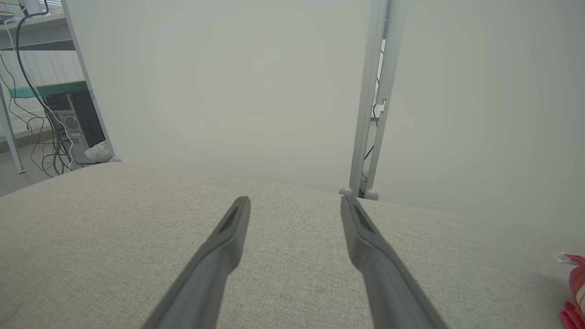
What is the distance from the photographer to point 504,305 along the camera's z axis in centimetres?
20.1

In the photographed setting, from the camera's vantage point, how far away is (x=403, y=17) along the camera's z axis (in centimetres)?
48.2

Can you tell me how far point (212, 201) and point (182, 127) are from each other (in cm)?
52.9

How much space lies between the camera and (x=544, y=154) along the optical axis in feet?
1.619

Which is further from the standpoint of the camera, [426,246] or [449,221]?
[449,221]

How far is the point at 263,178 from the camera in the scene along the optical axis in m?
0.759

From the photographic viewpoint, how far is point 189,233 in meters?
0.284

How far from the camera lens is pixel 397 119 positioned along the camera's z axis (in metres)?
0.573

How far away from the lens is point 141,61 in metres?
0.705

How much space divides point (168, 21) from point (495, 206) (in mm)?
1028

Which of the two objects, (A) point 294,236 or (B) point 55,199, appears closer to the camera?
(A) point 294,236

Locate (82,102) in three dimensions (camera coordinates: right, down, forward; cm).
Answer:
(-108.0, -41.6, 112.1)

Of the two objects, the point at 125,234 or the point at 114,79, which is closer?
the point at 125,234

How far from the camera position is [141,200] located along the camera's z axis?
1.174 feet

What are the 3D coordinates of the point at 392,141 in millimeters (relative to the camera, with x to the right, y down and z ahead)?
(266, -110, 599)

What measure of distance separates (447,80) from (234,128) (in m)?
0.581

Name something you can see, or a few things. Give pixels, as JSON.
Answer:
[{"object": "garment", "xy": [574, 292]}]

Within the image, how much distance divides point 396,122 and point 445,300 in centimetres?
47.2
